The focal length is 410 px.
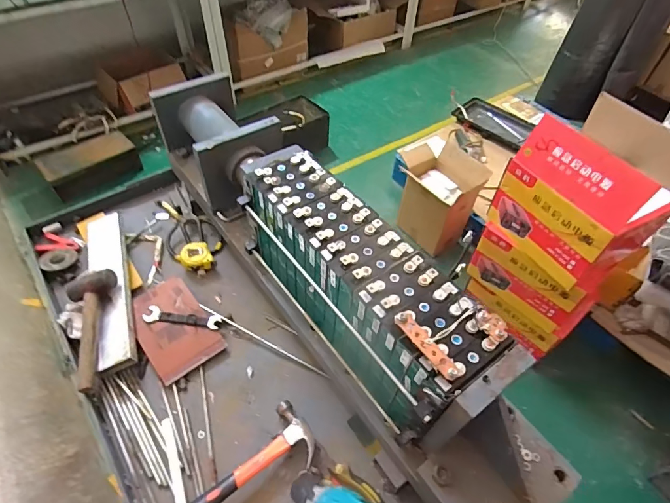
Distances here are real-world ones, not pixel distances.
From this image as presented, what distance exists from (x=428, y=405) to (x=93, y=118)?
7.860 feet

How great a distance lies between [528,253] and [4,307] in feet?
5.99

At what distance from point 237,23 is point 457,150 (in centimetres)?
158.4

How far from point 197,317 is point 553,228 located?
38.52 inches

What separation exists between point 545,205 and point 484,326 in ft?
2.49

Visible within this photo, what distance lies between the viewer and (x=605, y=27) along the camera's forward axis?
86.80 inches

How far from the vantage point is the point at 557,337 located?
4.636 feet

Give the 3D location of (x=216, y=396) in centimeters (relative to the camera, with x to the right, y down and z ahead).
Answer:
(-22.5, 27.6, 77.5)

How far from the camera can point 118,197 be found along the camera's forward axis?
1080 millimetres

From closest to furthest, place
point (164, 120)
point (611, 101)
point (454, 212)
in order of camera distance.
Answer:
1. point (164, 120)
2. point (611, 101)
3. point (454, 212)

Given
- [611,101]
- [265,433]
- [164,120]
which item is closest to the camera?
[265,433]

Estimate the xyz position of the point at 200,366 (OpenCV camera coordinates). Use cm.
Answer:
(-26.5, 22.7, 80.3)

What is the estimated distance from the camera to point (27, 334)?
5.005 ft

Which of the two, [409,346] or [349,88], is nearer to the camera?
[409,346]

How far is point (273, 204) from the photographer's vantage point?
69.6 cm

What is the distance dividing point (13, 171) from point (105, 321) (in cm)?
180.0

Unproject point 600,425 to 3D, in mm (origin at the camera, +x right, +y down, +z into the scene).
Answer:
(955, 624, 1461)

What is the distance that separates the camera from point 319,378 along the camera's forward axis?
80.3 cm

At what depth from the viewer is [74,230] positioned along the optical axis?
1017mm

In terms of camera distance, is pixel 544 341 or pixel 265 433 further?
pixel 544 341

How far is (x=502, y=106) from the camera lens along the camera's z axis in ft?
8.02

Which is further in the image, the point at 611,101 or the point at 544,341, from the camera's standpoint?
the point at 544,341

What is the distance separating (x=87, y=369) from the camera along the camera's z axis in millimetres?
743
